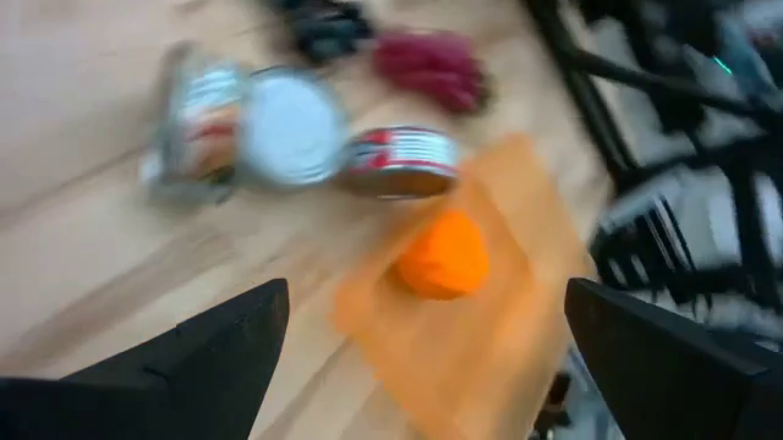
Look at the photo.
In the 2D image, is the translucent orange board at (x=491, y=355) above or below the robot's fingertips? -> below
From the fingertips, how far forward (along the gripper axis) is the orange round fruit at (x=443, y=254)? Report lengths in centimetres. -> 18.5 centimetres
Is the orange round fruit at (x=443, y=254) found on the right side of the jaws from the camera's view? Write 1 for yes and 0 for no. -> 1
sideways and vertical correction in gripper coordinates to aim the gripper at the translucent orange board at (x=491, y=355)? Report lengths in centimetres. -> right by 8.5 centimetres, then down by 20.3 centimetres
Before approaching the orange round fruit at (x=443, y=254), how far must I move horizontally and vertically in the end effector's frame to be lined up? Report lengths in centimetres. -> right by 2.7 centimetres, then down by 7.3 centimetres
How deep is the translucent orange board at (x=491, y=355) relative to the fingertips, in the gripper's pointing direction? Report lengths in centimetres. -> 23.0 centimetres
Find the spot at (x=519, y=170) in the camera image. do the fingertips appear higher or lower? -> lower
